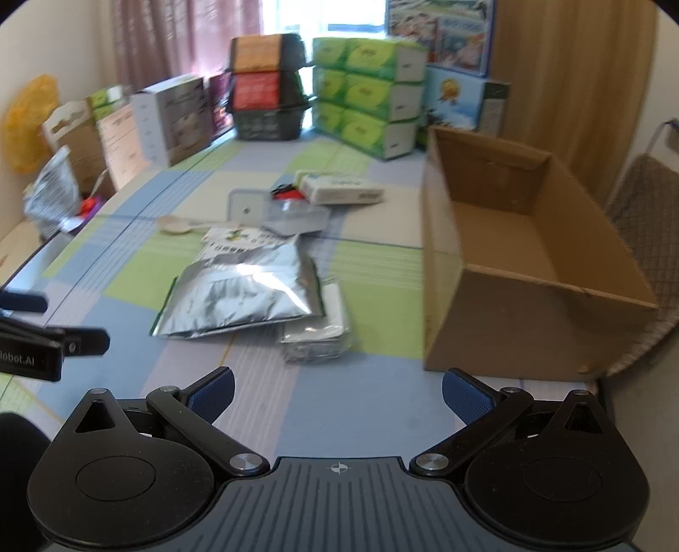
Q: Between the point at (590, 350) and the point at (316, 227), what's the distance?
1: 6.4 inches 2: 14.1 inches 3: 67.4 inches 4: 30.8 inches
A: 2
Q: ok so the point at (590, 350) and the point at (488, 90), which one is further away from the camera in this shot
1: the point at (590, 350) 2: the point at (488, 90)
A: 2
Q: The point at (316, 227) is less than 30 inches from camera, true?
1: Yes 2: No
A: 1
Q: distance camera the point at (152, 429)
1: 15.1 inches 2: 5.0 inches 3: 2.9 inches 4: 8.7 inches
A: 3
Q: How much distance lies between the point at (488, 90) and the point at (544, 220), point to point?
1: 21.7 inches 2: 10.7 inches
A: 2
